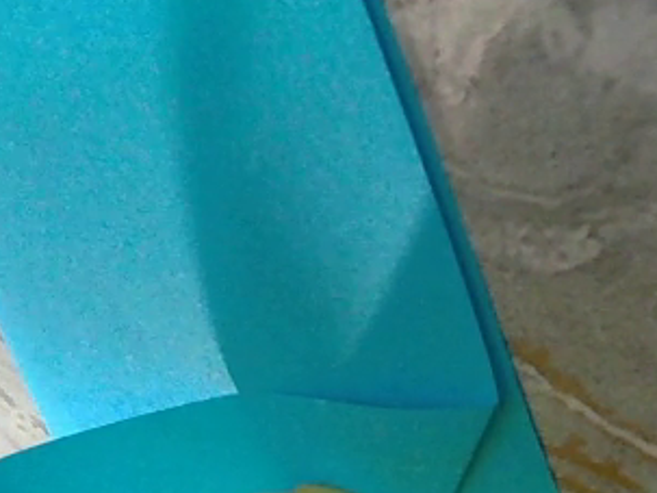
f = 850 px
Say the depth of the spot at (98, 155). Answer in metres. 0.097 metres.
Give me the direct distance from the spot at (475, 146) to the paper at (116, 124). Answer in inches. 1.8 inches.
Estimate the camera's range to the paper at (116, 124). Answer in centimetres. 9.1 centimetres.
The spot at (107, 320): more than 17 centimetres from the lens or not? No.
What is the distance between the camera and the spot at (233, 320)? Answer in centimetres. 9.1 centimetres.
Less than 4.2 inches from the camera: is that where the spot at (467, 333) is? Yes.
